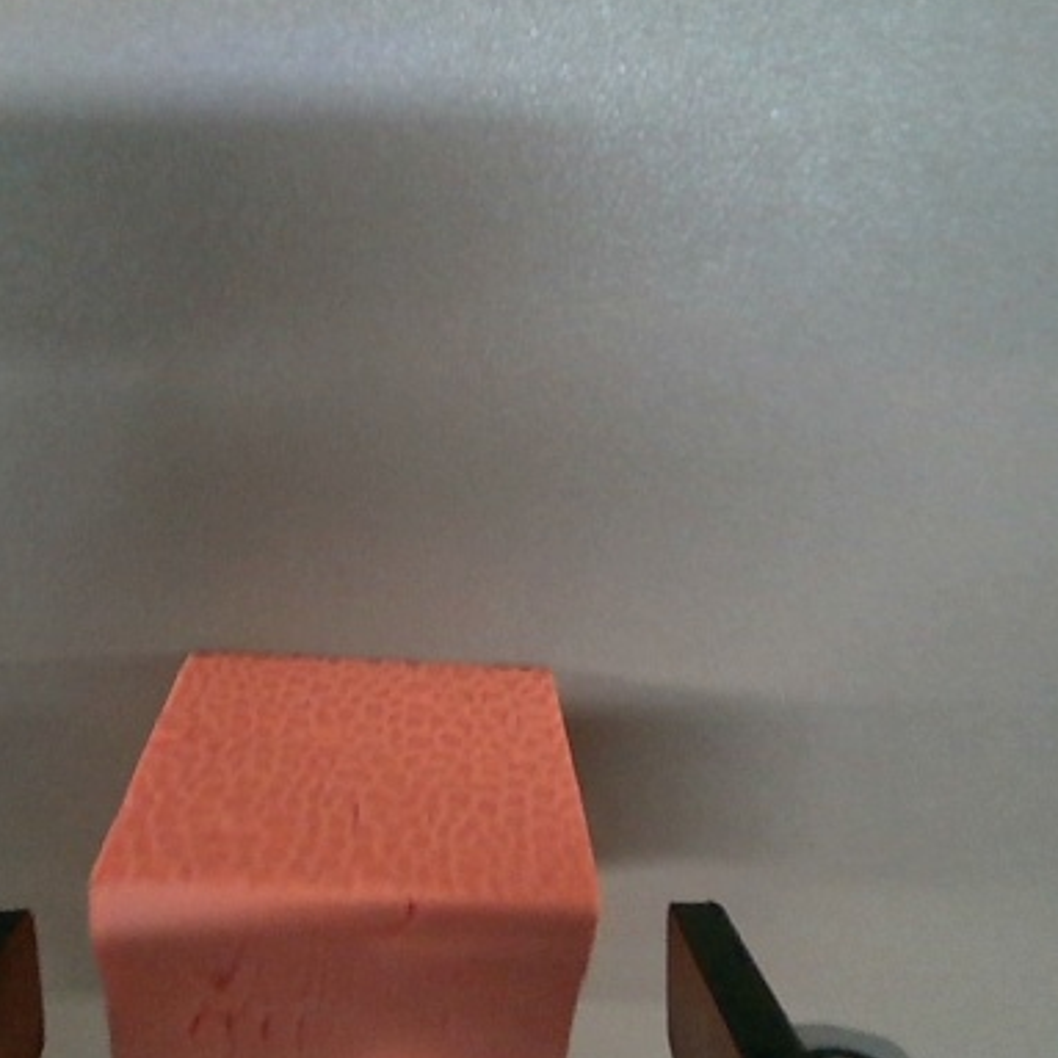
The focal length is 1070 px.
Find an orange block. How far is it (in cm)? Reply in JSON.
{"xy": [343, 890], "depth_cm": 12.4}
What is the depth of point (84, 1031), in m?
0.20
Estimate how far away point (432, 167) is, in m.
0.14
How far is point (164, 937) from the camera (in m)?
0.12
